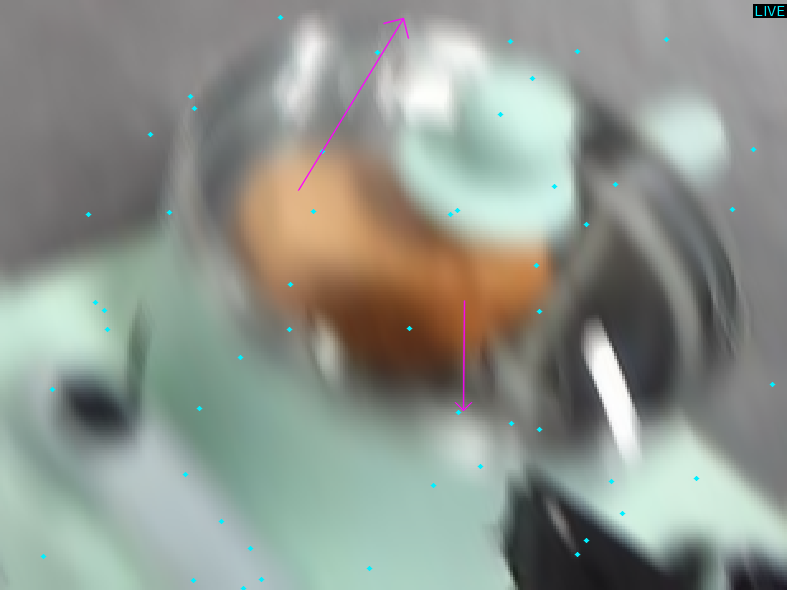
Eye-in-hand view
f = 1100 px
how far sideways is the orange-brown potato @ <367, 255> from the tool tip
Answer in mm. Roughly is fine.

right 30

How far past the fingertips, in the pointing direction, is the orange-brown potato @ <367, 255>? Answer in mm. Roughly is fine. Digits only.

178

